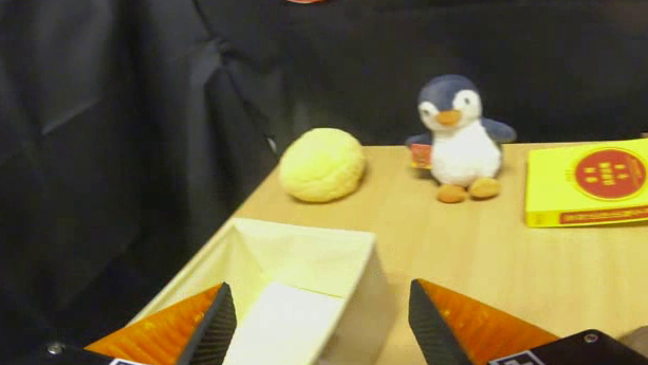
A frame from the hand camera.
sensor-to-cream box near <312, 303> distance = 0.434 m.
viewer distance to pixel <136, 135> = 0.845 m.
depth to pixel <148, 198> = 0.888 m.
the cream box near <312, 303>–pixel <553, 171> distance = 0.430 m.
